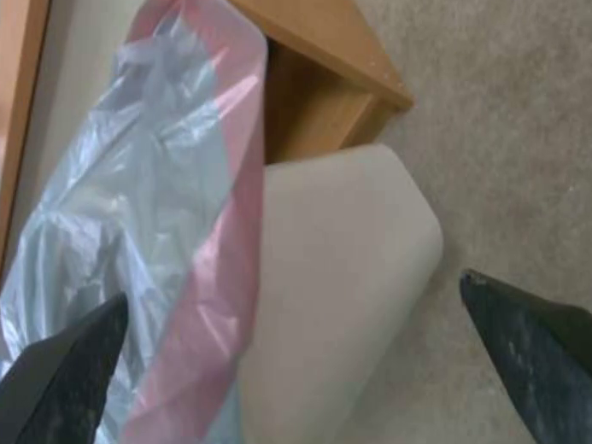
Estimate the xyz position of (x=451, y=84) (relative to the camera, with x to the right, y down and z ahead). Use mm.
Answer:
(189, -126, 535)

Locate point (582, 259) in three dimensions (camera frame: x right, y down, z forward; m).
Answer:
(0.270, 0.027, 0.413)

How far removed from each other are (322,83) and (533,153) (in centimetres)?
27.5

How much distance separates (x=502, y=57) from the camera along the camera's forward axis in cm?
49.3

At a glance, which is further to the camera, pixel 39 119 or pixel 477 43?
pixel 477 43

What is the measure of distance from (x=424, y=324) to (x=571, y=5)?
29.4cm

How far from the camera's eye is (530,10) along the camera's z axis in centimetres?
47.7

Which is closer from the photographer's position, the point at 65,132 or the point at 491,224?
the point at 65,132

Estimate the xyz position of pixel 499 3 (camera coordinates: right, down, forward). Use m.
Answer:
(0.230, -0.186, 0.503)

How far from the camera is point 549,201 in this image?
1.443 ft

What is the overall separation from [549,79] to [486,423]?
0.912 ft

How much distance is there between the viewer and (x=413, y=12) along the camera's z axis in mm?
587

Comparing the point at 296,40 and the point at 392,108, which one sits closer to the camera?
the point at 296,40

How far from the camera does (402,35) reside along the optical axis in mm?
595

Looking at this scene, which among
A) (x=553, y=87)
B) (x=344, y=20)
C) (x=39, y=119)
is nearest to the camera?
(x=39, y=119)

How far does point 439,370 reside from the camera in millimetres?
500

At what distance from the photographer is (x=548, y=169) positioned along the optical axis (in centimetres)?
44.5

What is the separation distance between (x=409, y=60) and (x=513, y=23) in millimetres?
129

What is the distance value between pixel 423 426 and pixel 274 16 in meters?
0.390

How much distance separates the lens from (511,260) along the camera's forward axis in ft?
1.510

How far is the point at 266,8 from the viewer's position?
42.0cm

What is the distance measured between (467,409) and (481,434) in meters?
0.023

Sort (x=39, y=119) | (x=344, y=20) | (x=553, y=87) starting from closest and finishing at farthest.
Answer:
(x=39, y=119)
(x=553, y=87)
(x=344, y=20)
